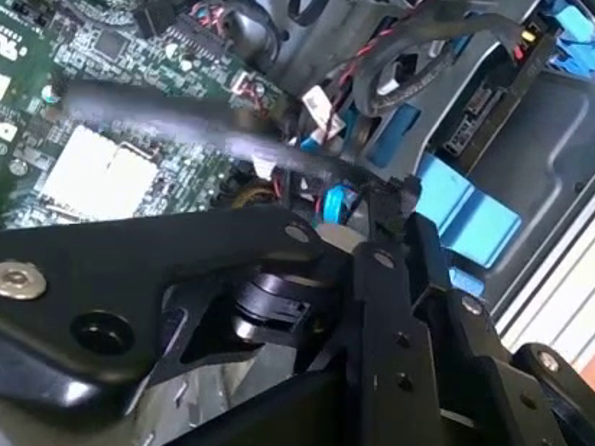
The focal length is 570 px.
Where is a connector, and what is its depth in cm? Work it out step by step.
Location: (156, 16)
Endpoints: (136, 25), (176, 11)
Size in pixels = sqrt((176 - 136)^2 + (25 - 11)^2) = 42 px
Physical size: about 1.9 cm
Depth = focal length * physical size / size in pixels = 570 * 1.9 / 42 = 25.8 cm
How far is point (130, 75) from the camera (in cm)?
28.8
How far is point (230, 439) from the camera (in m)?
0.07
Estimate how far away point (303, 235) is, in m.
0.11
